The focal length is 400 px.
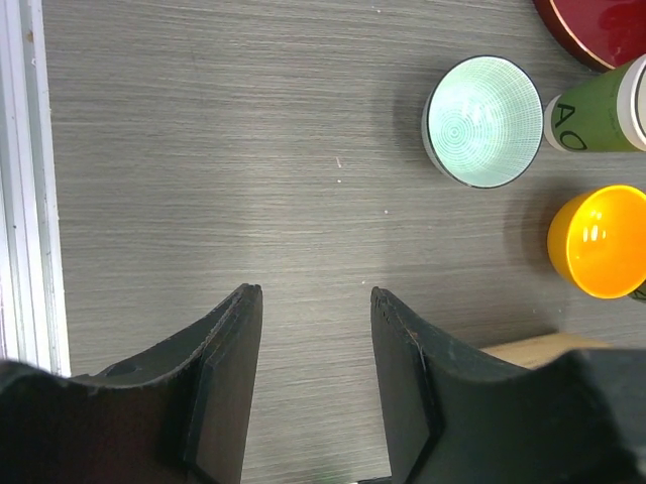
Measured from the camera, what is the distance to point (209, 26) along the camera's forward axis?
0.338 metres

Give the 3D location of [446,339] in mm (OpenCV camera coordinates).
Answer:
(29, 22, 93)

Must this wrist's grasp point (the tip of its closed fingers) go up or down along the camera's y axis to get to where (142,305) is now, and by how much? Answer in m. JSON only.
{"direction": "down", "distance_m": 0.036}

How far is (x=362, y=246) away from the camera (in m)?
0.389

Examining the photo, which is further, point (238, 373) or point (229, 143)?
point (229, 143)

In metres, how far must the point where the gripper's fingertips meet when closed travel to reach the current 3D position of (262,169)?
0.235

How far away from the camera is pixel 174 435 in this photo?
0.061 m

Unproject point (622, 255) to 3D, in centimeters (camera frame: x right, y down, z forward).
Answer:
(31.3, 1.2, 41.1)

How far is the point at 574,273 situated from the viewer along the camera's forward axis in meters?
0.407

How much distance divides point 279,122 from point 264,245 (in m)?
0.113

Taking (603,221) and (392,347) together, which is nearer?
(392,347)

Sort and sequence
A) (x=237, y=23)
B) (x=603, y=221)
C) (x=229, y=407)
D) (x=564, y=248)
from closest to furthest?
(x=229, y=407)
(x=237, y=23)
(x=564, y=248)
(x=603, y=221)

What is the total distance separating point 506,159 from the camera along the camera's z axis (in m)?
0.368

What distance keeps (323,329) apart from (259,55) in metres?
0.260

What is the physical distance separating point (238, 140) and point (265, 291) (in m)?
0.141

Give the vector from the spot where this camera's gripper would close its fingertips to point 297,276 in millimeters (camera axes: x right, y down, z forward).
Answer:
(-22, 13, 230)

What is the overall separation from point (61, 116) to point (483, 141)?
1.240 feet

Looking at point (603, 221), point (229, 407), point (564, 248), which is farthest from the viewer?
point (603, 221)

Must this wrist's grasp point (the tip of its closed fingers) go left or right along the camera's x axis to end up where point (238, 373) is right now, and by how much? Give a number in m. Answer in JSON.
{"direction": "left", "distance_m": 0.020}

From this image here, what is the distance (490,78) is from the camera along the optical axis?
1.160ft

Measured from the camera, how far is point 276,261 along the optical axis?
0.374 metres

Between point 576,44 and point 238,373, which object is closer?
point 238,373

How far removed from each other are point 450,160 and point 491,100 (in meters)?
0.068

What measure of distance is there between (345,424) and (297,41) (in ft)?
1.231

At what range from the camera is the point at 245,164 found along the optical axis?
358 mm

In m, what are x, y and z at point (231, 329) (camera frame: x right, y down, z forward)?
(-0.023, 0.022, 0.100)

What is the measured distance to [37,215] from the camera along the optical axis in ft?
1.078
